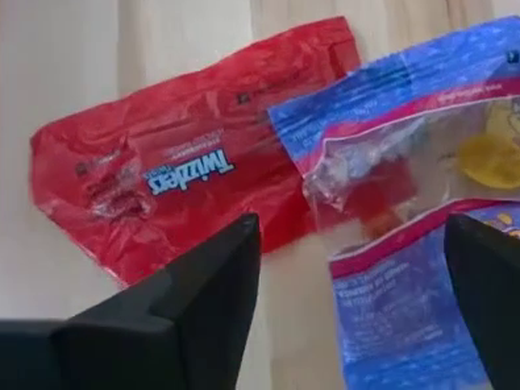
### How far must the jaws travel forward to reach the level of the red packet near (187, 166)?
Around 2 centimeters.

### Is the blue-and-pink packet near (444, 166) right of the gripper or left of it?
Right.

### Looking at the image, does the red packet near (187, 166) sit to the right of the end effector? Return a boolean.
False

